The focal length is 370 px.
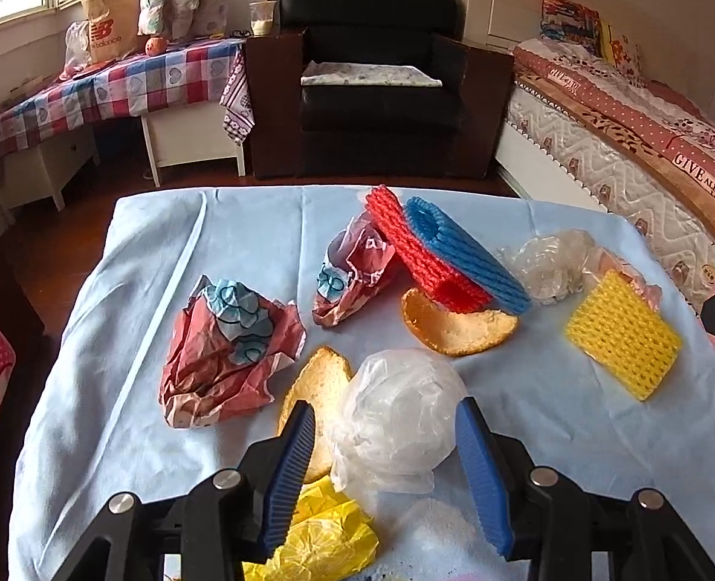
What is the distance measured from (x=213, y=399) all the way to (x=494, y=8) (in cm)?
198.5

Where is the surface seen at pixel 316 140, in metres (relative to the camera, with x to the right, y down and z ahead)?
(-0.148, -0.518, 1.214)

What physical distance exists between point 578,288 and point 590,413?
97mm

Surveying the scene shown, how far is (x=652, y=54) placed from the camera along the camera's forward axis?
139.3cm

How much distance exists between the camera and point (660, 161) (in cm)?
60.7

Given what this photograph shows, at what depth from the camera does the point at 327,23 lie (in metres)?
1.321

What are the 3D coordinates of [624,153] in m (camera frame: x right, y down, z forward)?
(0.643, -0.354, 0.700)

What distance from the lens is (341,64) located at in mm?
1248

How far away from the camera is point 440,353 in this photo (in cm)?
21.0

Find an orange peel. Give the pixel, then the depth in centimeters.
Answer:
[452,325], 22.8 centimeters

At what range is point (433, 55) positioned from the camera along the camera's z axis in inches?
54.29

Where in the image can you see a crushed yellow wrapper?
[309, 561]

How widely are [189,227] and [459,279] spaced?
0.216 metres

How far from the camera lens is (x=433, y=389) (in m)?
0.140

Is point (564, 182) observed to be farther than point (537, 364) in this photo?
Yes

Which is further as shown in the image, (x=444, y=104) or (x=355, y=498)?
(x=444, y=104)

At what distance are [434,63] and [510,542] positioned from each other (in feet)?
5.533

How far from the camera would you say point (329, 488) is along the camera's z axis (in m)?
0.142

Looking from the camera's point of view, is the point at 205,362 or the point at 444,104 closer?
the point at 205,362
